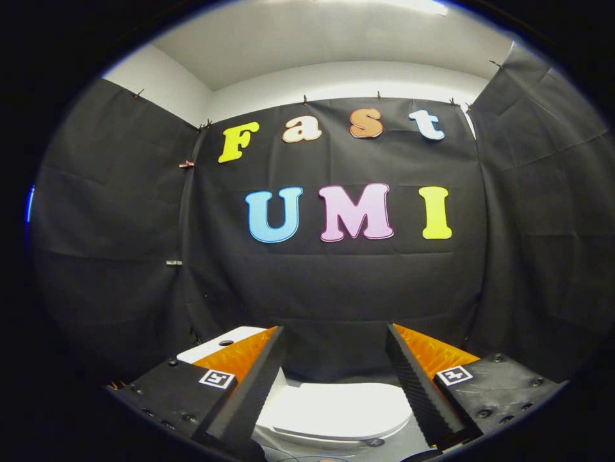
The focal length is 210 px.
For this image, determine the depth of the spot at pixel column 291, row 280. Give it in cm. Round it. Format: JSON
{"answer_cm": 102}

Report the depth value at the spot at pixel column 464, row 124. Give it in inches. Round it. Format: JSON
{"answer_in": 38}

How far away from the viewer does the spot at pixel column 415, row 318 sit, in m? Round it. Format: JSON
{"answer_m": 0.85}

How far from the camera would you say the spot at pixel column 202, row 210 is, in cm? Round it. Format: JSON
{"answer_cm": 126}

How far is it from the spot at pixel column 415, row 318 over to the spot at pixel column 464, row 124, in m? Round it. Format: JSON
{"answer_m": 1.49}

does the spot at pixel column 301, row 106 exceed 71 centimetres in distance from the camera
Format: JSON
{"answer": true}

